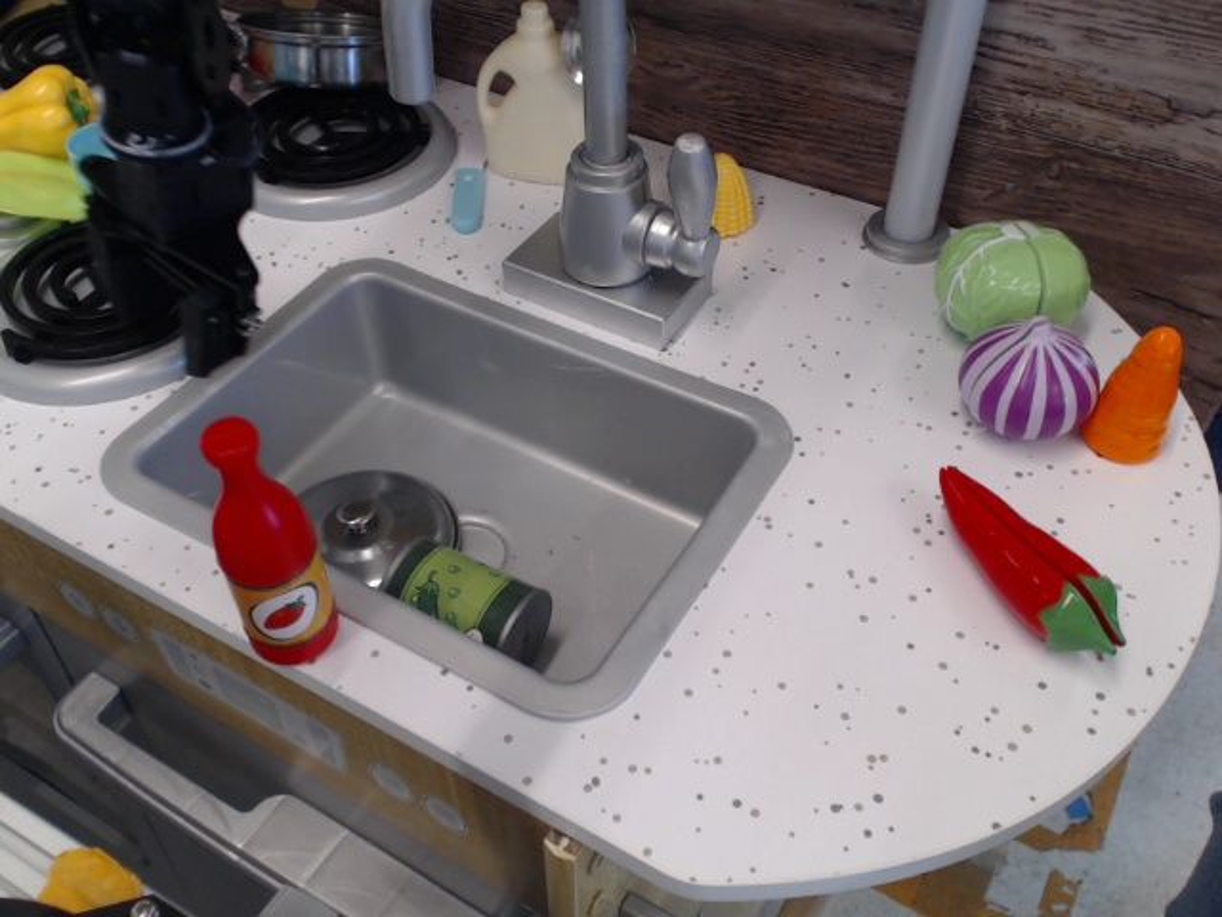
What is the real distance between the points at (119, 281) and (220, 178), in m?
0.09
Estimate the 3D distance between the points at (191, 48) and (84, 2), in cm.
4.0
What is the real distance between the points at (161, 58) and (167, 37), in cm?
1.3
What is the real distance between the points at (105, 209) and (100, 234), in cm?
1.1
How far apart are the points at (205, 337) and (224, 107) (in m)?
0.09
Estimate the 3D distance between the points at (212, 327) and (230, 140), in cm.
7.6
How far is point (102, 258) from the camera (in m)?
0.50
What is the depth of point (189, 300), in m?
0.47
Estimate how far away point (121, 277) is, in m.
0.52
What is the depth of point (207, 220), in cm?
47.4
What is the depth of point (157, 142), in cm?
43.0
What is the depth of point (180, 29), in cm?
41.9
